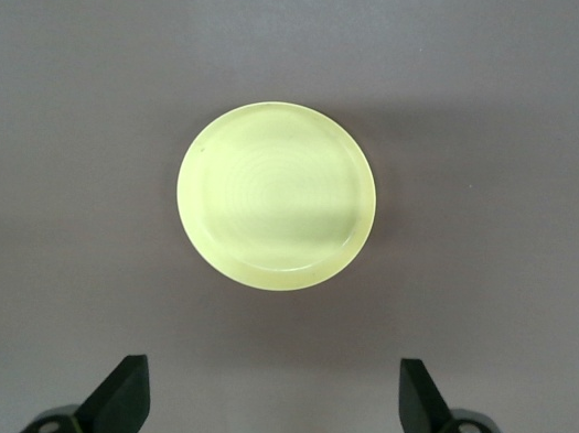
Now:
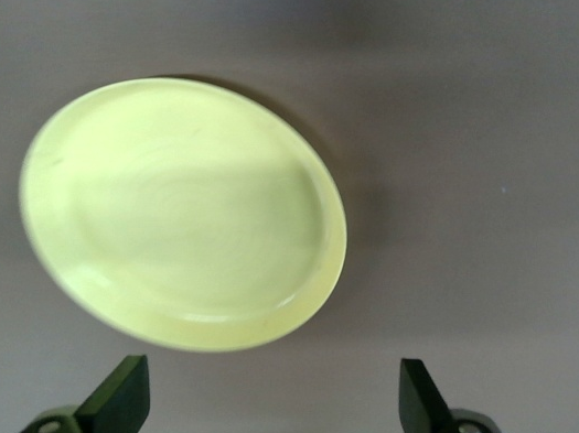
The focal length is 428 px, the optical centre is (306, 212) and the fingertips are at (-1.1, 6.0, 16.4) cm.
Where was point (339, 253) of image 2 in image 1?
[368, 223]
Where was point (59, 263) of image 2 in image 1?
[186, 221]
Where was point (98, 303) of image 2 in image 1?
[204, 251]
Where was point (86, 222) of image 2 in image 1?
[208, 192]
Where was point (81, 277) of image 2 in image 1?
[197, 232]
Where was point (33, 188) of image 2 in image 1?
[185, 165]
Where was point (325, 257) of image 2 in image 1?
[359, 225]
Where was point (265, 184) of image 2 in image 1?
[326, 172]
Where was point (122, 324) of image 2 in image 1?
[216, 267]
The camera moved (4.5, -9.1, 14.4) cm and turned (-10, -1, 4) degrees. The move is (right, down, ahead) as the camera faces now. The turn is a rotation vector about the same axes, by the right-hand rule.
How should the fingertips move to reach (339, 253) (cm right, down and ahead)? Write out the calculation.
Same point in image 1: (368, 223)
Lens distortion: small
With the camera's turn undone = (368, 223) rotated by (10, 1, -4) degrees = (374, 143)
Disparity in y = 143 - 253 = -110 px
Pixels from centre = 143 - 212 = -69 px
Depth = (focal length * move down - pixels from centre * move ahead) / disparity = (428 * (-9.1) - (-69) * 14.4) / (-110) = (-3894.8 - (-993.6)) / (-110) = -2901.2 / (-110) = 26.4 cm
Right of the camera = (x - centre x) * depth / focal length = (339 - 306) * 26.4 / 428 = 2.0 cm
Down from the camera = (y - centre y) * depth / focal length = (253 - 212) * 26.4 / 428 = 2.5 cm
Offset = (right, down, depth) - fingertips = (2.0, 2.5, 26.4) - (-1.1, 6.0, 16.4) = (3.1, -3.5, 10.0) cm
Between the fingers? no
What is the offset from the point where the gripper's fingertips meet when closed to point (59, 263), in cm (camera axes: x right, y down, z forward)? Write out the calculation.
Same point in image 1: (186, 221)
Lens distortion: small
With the camera's turn undone = (186, 221) rotated by (10, 1, -4) degrees = (191, 154)
Disparity in x = 191 - 59 = 132 px
Pixels from centre = 191 - 306 = -115 px
Depth = (focal length * move right - pixels from centre * move ahead) / disparity = (428 * 4.5 - (-115) * 14.4) / 132 = (1926 - (-1656)) / 132 = 3582 / 132 = 27.1 cm
Right of the camera ~ -15.8 cm
Down from the camera ~ 3.3 cm
Offset = (right, down, depth) - fingertips = (-15.8, 3.3, 27.1) - (-1.1, 6.0, 16.4) = (-14.7, -2.7, 10.7) cm
Between the fingers? no
